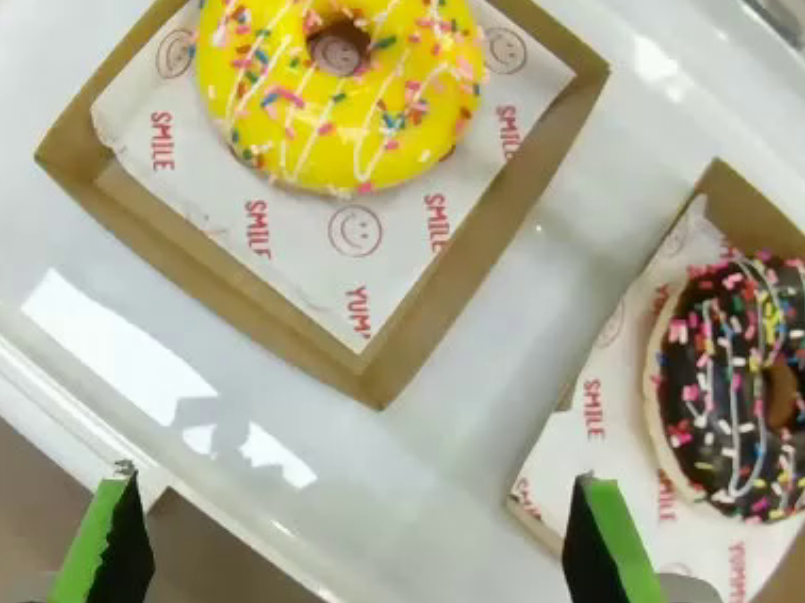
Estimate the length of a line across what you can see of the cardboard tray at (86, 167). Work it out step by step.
Real size ≈ 13.5 cm
Opposite edges: (159, 0), (502, 249)
Size in the image = sqrt((502 - 159)^2 + (249 - 0)^2) = 424 px
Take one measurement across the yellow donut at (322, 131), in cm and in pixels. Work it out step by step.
Real size ≈ 9.1 cm
Opposite edges: (199, 87), (475, 27)
Size in the image = sqrt((475 - 199)^2 + (87 - 27)^2) = 282 px
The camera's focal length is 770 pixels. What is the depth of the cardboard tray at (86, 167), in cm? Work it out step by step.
Distance = focal length * real size / size in the image = 770 * 13.5 / 424 = 24.5 cm
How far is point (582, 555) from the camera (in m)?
0.122
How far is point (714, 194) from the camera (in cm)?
24.6
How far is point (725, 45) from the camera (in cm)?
28.6
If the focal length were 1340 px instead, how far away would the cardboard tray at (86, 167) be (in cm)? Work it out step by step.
Distance = focal length * real size / size in the image = 1340 * 13.5 / 424 = 42.7 cm
